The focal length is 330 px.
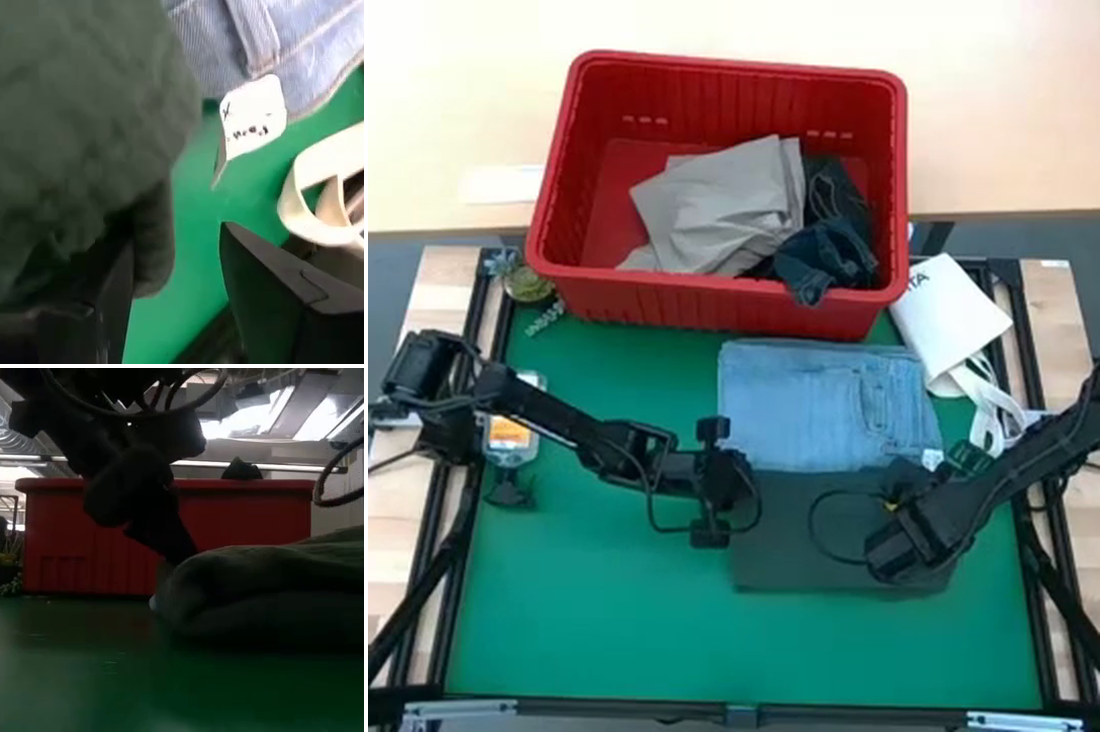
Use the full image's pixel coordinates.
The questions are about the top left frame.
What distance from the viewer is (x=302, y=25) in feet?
0.451

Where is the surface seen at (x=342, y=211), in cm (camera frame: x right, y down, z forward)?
(11.0, 2.1, 23.7)

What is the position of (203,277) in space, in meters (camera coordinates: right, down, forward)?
(0.014, 0.062, 0.217)

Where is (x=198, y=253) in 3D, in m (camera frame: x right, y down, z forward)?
(0.010, 0.045, 0.208)

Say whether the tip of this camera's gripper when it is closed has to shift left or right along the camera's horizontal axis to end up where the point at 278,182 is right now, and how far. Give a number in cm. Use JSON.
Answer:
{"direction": "right", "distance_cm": 6.3}

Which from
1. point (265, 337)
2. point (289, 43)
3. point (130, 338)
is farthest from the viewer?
point (130, 338)

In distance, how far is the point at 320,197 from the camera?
0.251 metres

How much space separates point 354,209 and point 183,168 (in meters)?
0.143

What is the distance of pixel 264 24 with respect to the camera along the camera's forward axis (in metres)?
0.131

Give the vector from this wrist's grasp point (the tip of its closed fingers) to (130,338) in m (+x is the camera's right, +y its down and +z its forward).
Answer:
(-0.033, 0.077, 0.090)

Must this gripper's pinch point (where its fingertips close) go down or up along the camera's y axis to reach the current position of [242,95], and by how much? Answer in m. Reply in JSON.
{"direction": "up", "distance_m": 0.056}

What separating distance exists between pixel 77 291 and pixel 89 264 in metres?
0.012

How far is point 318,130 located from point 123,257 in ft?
0.634

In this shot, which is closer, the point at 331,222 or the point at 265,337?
the point at 265,337

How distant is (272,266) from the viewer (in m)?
0.078

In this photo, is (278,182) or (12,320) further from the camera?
(278,182)

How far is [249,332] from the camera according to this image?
0.300 ft

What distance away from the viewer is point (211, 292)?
0.225 m

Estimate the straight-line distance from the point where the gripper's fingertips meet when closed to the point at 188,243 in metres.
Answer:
0.093

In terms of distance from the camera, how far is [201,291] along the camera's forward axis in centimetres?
22.0

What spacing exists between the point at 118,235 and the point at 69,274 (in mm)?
24

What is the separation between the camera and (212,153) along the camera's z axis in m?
0.187

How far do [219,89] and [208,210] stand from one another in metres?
0.081

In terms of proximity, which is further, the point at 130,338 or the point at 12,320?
the point at 130,338

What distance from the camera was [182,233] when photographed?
0.642ft

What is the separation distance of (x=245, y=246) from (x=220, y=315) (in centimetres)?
16.4

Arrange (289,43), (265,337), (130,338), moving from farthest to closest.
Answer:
(130,338) → (289,43) → (265,337)
